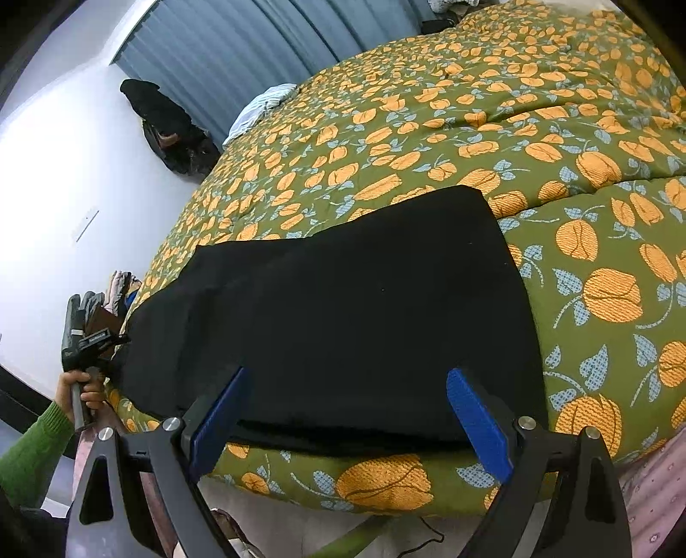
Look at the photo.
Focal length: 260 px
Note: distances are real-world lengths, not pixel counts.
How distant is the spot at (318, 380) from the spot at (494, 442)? Approximately 0.119 m.
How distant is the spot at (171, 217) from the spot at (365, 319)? Approximately 2.593 m.
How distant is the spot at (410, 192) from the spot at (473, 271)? Approximately 0.118 m.
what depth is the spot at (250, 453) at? Approximately 0.165 m.
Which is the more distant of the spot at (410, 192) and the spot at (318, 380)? The spot at (410, 192).
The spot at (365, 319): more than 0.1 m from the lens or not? Yes.
